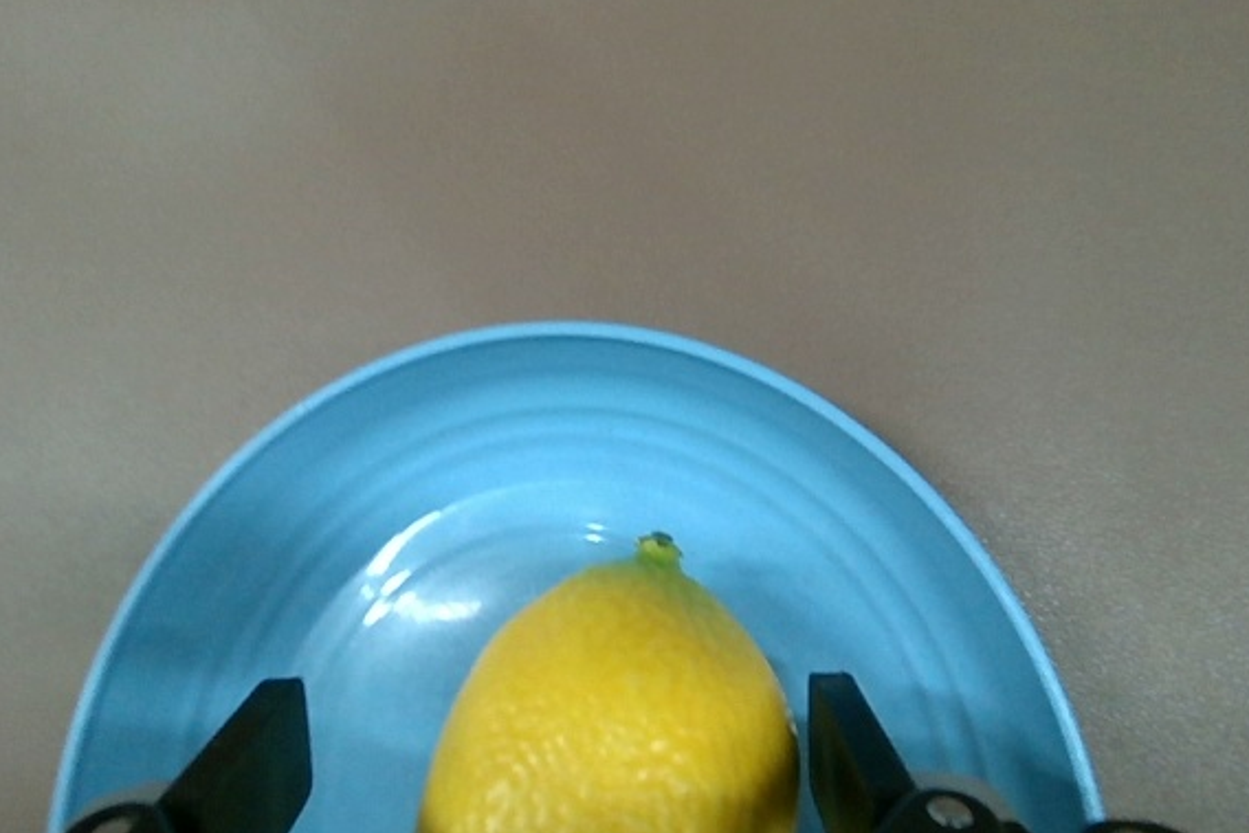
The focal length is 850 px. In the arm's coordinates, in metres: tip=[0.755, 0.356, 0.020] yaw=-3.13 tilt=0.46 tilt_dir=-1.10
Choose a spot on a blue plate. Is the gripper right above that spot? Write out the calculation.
Blue plate: at (487, 462)
Spot straight below the gripper: (560, 688)
Error right in the picture ≈ -0.019 m
Error up in the picture ≈ 0.047 m
Picture right, in the arm's axes = (cos(yaw), sin(yaw)) = (cos(-3.13), sin(-3.13)) = (-1.000, -0.012)
Picture up, in the arm's axes = (-sin(yaw), cos(yaw)) = (0.012, -1.000)
Move = error right × picture right + error up × picture up = -0.019 × (-1.000, -0.012) + 0.047 × (0.012, -1.000) = (0.020, -0.047) m
Target = tip + move = (0.755, 0.356) + (0.020, -0.047) = (0.775, 0.309) m
Distance to move = √(0.020² + (-0.047)²) = 0.051 m
Lined up (within 0.02 m)? 0.051 ≥ 0.02, so no
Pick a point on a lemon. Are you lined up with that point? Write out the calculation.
Lemon: at (614, 765)
Spot straight below the gripper: (560, 688)
Error right in the picture ≈ 0.020 m
Error up in the picture ≈ -0.007 m
Picture right, in the arm's axes = (cos(yaw), sin(yaw)) = (cos(-3.13), sin(-3.13)) = (-1.000, -0.012)
Picture up, in the arm's axes = (-sin(yaw), cos(yaw)) = (0.012, -1.000)
Move = error right × picture right + error up × picture up = 0.020 × (-1.000, -0.012) + (-0.007) × (0.012, -1.000) = (-0.020, 0.007) m
Target = tip + move = (0.755, 0.356) + (-0.020, 0.007) = (0.735, 0.363) m
Distance to move = √((-0.020)² + 0.007²) = 0.021 m
Lined up (within 0.02 m)? 0.021 ≥ 0.02, so no
